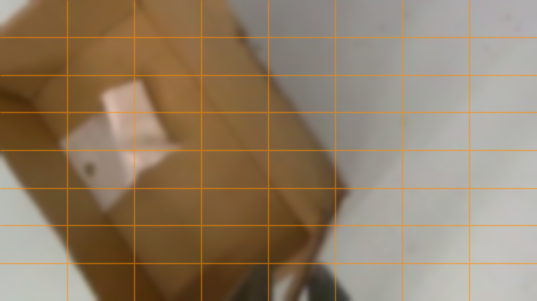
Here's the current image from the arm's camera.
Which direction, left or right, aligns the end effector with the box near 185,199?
left

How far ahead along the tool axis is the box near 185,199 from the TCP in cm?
11.1

